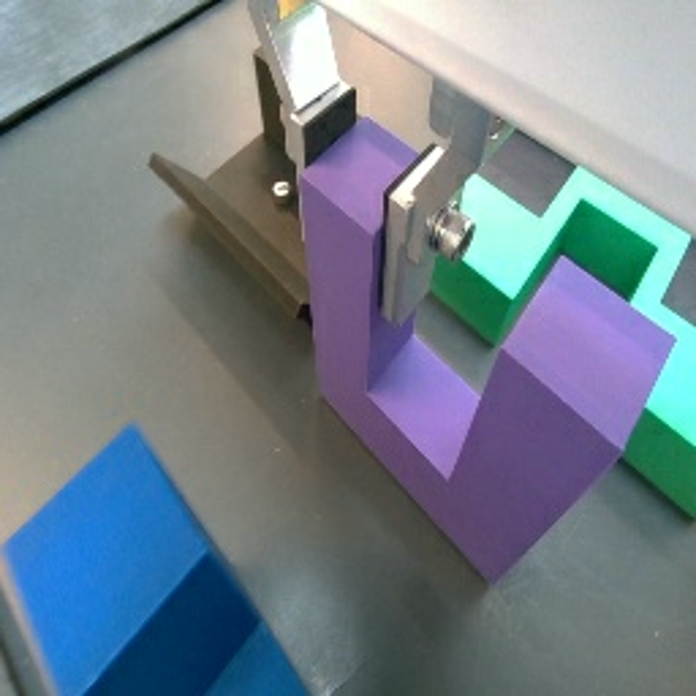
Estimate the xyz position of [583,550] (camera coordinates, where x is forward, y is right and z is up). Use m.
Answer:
(0.178, 0.103, -0.065)

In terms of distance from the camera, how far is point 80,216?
268 mm

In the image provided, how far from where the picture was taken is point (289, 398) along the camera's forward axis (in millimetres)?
211

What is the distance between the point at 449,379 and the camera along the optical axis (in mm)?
175

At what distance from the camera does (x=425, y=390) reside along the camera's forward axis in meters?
0.172

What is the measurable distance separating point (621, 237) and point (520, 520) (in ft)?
0.499

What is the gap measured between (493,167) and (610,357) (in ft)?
0.677

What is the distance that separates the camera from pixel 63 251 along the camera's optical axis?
25.6 cm

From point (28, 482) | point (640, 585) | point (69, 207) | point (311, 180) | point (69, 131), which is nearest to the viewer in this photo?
point (311, 180)

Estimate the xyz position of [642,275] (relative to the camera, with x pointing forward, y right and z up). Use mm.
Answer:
(205, 148, 26)

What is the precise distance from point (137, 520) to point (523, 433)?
0.093m

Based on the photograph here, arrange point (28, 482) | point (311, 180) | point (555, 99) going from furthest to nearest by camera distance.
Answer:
1. point (28, 482)
2. point (311, 180)
3. point (555, 99)

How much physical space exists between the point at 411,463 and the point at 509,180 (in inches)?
6.93

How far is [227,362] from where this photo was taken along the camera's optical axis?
221mm

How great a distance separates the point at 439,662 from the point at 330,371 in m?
0.096

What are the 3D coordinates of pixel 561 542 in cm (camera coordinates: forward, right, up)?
(18.0, 9.4, -6.2)

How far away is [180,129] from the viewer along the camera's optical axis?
11.97 inches

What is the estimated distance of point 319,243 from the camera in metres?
0.141

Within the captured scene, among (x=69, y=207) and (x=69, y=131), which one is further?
(x=69, y=131)

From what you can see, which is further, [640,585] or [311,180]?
[640,585]

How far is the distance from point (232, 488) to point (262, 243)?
10.0 cm

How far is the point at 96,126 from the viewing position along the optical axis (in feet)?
1.008
